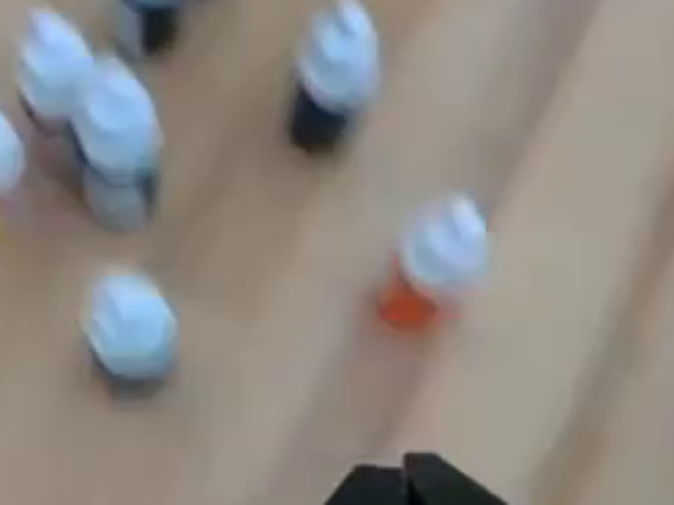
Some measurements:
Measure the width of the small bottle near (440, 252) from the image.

Edge to edge, the small bottle near (440, 252) spans 1.9 cm.

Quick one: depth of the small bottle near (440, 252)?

The small bottle near (440, 252) sits 19.3 cm from the camera.

